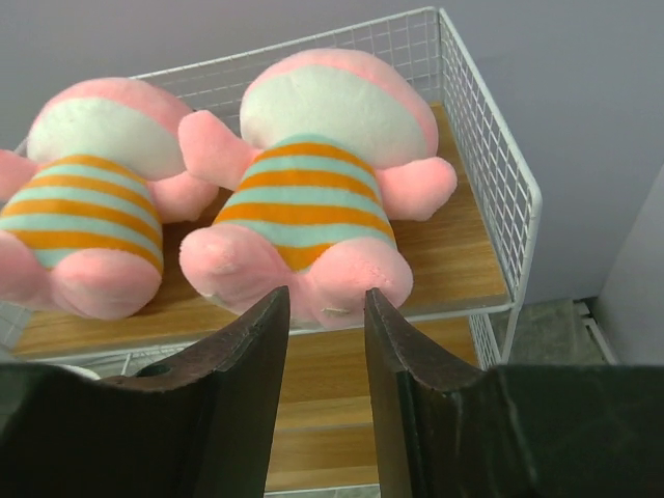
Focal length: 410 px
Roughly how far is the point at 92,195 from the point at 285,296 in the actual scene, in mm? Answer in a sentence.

A straight line from the point at 92,195 to the point at 285,296 would be 146 mm long.

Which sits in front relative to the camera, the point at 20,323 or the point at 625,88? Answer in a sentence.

Between the point at 625,88 and the point at 20,323, the nearer to the camera turns out to be the point at 20,323.

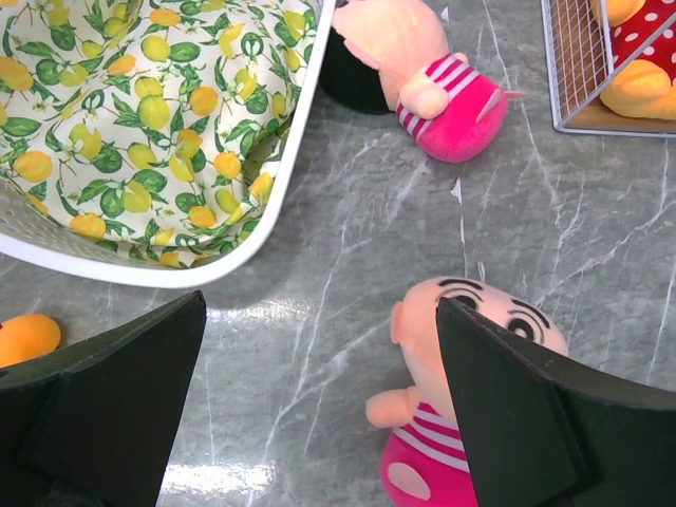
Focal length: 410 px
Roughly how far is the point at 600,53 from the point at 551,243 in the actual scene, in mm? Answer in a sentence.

A straight line from the point at 600,53 to the point at 551,243 would be 164 mm long.

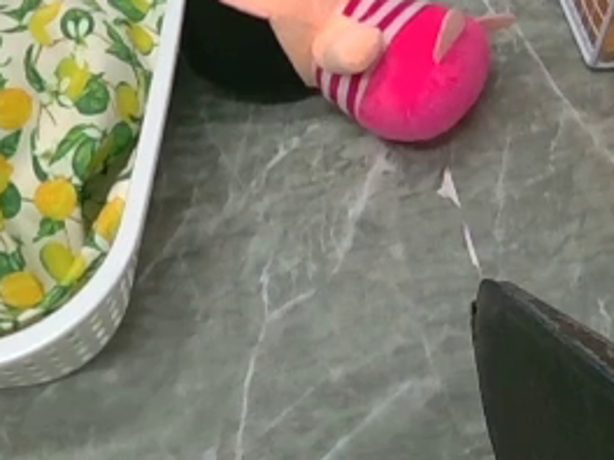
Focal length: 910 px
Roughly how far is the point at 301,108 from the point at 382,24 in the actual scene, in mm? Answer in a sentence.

A straight line from the point at 301,108 to the point at 382,24 would be 83 mm long.

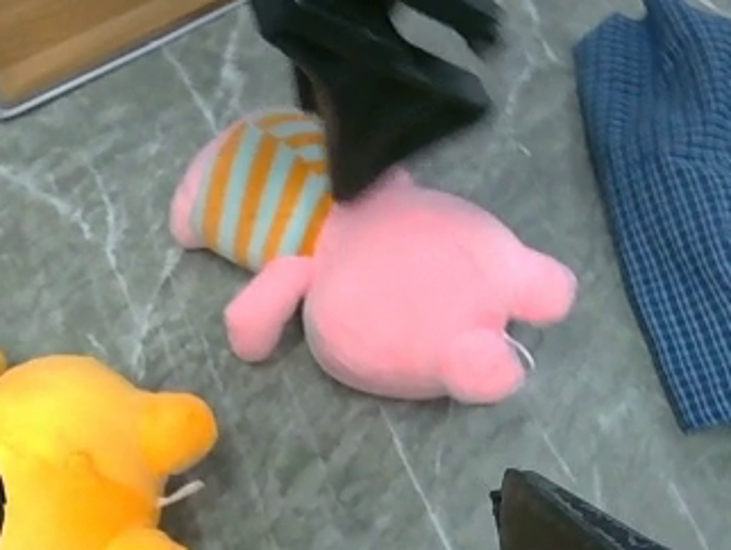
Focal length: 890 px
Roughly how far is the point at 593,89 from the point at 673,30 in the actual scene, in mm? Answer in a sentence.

A straight line from the point at 593,89 to the point at 673,30 would be 54 mm long.

